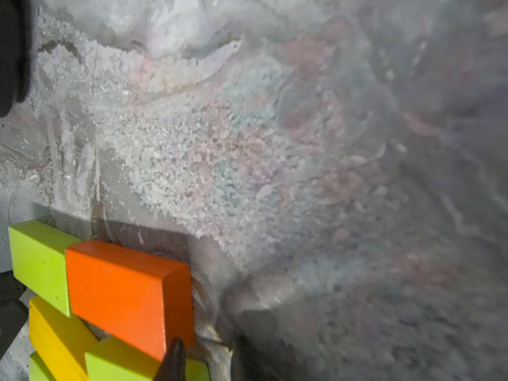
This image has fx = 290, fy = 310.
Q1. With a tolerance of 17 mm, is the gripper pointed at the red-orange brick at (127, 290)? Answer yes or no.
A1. No.

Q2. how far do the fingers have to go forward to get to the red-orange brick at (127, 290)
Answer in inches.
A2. Around 0.5 in to go.

